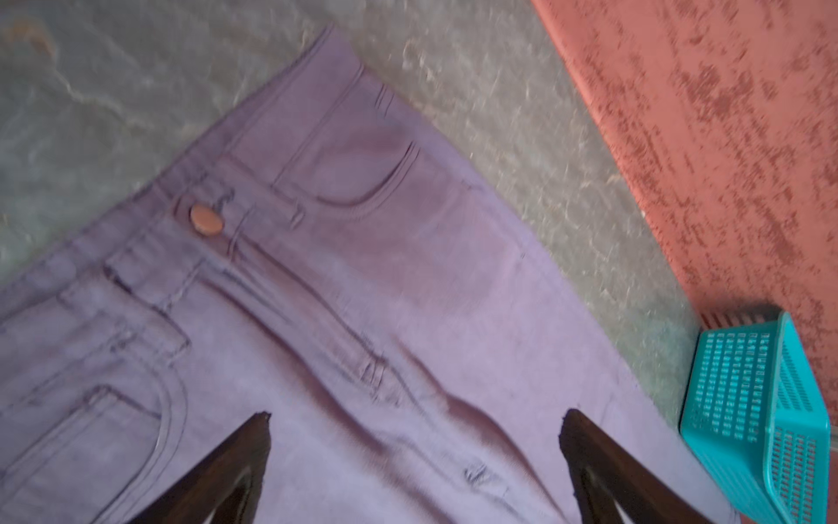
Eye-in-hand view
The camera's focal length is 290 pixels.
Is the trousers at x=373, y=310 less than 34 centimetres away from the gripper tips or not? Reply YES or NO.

YES

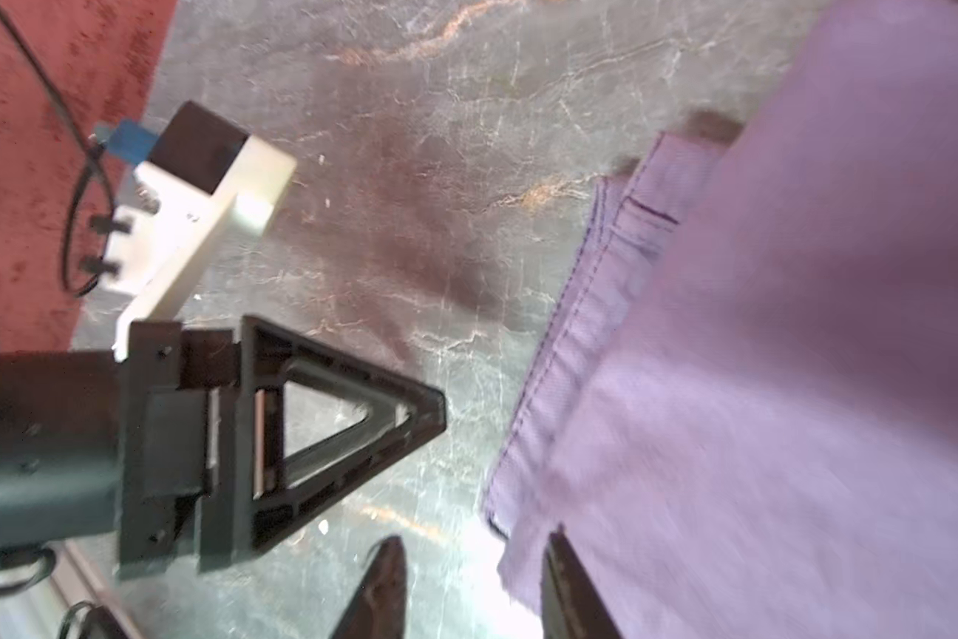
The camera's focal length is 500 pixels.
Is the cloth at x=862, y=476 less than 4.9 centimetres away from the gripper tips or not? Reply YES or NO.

NO

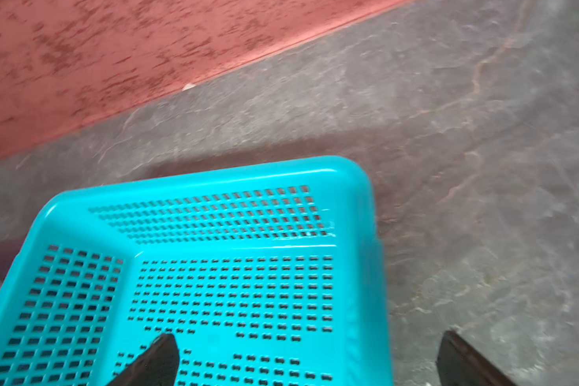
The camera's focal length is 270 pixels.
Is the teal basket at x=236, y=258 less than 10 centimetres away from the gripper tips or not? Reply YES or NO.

NO

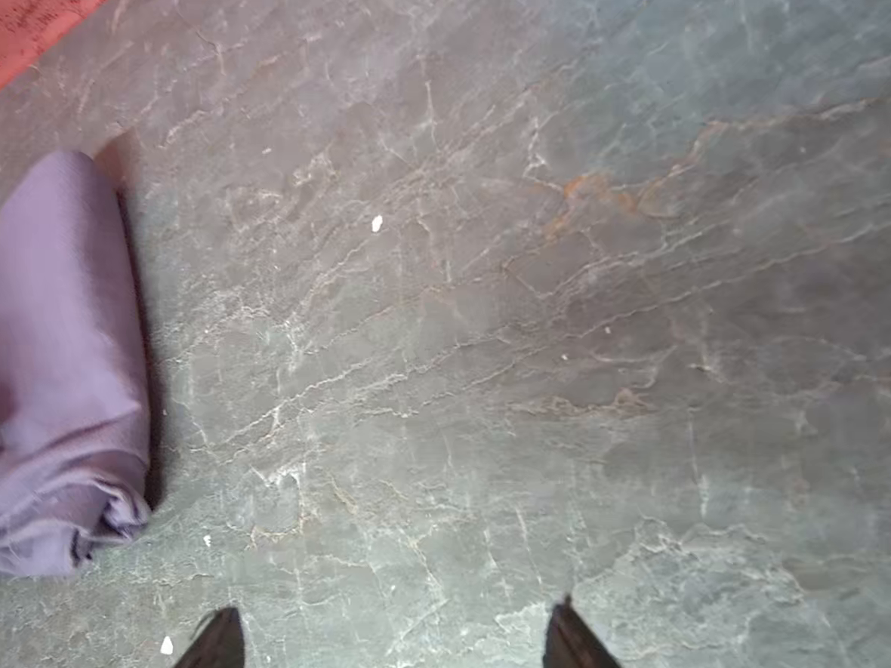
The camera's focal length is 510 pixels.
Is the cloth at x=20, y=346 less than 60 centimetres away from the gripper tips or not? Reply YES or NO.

YES

